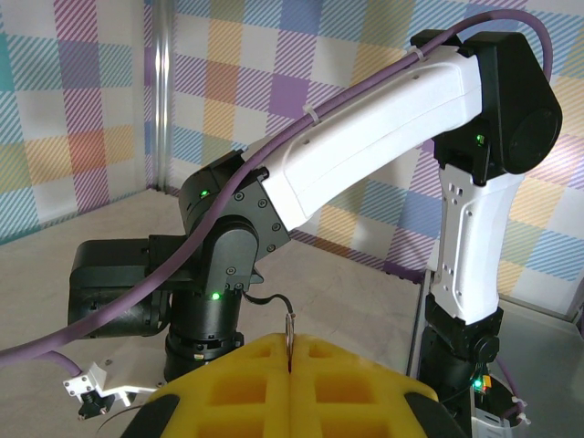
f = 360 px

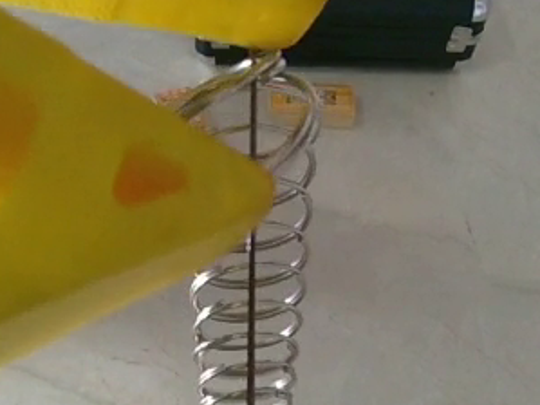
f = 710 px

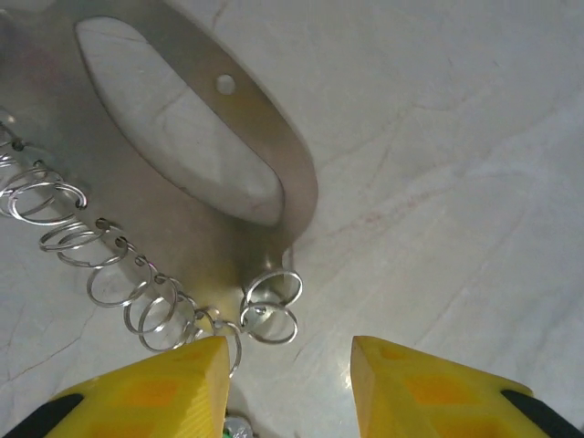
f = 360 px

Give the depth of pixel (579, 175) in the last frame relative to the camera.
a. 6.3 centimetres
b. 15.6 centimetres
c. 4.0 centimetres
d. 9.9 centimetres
b

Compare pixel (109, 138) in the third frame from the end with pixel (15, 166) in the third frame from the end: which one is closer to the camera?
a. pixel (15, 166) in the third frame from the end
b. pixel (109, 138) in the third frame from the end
a

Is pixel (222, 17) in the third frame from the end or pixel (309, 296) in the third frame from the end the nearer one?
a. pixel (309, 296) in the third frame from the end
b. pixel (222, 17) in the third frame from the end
a

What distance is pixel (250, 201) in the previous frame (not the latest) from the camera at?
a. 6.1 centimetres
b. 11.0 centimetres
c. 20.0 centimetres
a

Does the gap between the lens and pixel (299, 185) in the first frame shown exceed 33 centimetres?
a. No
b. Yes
a

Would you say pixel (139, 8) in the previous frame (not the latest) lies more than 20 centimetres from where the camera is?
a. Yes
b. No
b

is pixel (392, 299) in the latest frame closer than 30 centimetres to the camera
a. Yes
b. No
a

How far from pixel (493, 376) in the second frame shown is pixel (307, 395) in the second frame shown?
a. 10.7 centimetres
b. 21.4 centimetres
a

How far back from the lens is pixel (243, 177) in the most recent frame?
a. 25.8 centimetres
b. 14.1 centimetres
b

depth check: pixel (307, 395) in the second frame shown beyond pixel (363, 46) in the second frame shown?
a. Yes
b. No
b

